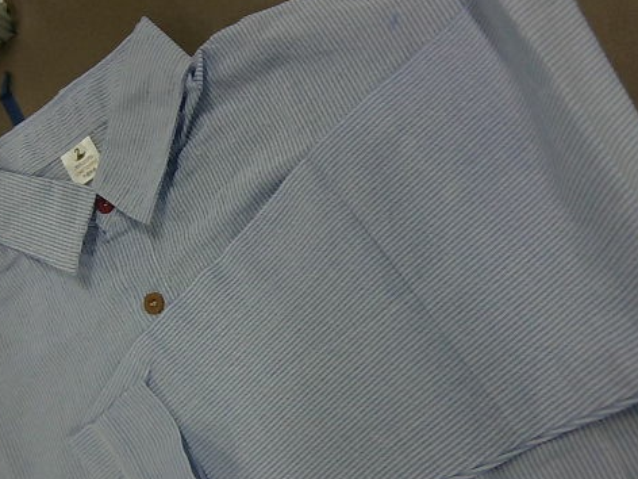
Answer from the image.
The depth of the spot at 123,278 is 371 mm.
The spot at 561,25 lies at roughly 289 mm from the camera.
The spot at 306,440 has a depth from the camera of 327 mm.
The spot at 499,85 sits 312 mm from the camera.
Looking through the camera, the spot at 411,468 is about 308 mm away.
